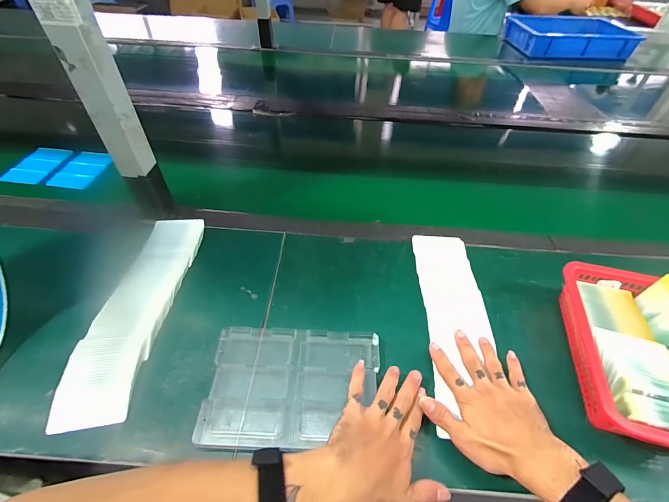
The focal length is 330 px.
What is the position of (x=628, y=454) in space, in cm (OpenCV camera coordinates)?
(32.5, 22.5, 36.0)

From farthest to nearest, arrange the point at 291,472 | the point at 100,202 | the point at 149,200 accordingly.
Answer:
the point at 100,202 > the point at 149,200 > the point at 291,472

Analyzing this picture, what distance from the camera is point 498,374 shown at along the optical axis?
0.380 meters

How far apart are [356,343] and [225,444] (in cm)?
18.4

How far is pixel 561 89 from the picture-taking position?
3.525ft

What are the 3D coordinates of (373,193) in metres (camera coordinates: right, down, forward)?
(0.101, -0.149, 0.837)

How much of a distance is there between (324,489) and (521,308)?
38.0 centimetres

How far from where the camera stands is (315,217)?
803mm

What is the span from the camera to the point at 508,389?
0.363 m

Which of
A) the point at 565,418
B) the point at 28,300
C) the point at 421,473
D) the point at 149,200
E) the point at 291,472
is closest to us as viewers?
the point at 291,472

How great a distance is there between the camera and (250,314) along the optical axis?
474 mm

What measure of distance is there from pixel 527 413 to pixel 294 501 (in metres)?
0.244

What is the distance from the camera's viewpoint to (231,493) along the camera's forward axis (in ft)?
0.771

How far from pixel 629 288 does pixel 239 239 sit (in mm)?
595

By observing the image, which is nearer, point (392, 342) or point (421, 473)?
point (421, 473)

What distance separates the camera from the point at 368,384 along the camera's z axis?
37.9cm

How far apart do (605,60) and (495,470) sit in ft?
5.346

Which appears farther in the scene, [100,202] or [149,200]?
[100,202]

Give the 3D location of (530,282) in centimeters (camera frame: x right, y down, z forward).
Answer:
(30.9, 4.9, 51.4)

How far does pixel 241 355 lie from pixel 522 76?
1.354 metres

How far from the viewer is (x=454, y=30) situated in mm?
1730

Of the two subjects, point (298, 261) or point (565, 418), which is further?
point (298, 261)

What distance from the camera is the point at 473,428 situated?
331 mm
